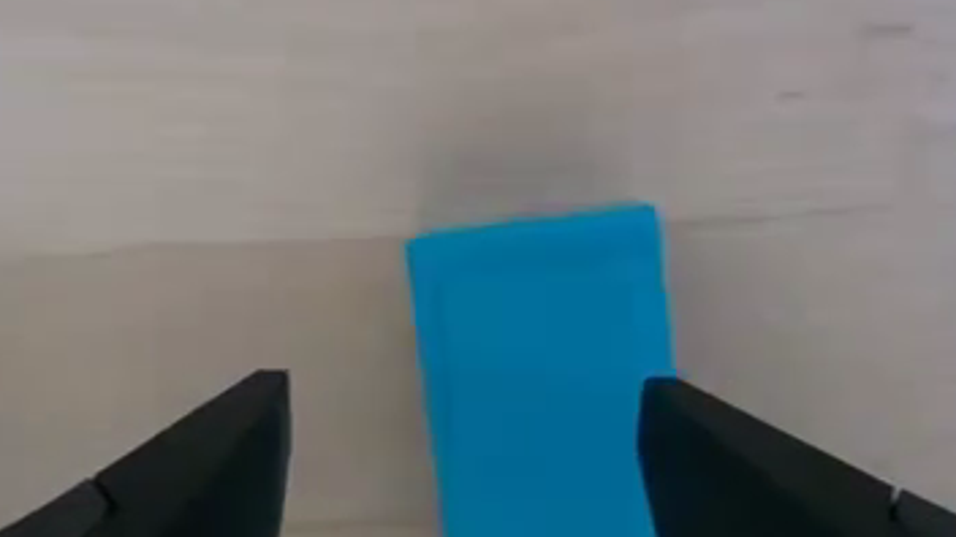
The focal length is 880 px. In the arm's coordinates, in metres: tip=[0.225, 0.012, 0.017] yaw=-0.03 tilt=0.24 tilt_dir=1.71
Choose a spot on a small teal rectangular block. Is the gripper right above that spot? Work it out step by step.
Small teal rectangular block: pixel (539, 421)
Spot straight below the gripper: (456, 382)
Gap right in the picture ≈ 0.011 m
Gap up in the picture ≈ -0.006 m
Picture right, in the arm's axes = (cos(yaw), sin(yaw)) = (cos(-0.03), sin(-0.03)) = (1.000, -0.030)
Picture up, in the arm's axes = (-sin(yaw), cos(yaw)) = (0.030, 1.000)
Move = gap right · picture right + gap up · picture up = 0.011 · (1.000, -0.030) + (-0.006) · (0.030, 1.000) = (0.011, -0.006) m
Target = tip + move = (0.225, 0.012) + (0.011, -0.006) = (0.236, 0.006) m
Length of the move = √(0.011² + (-0.006)²) = 0.013 m
Lined up (within 0.02 m)? 0.013 < 0.02, so yes
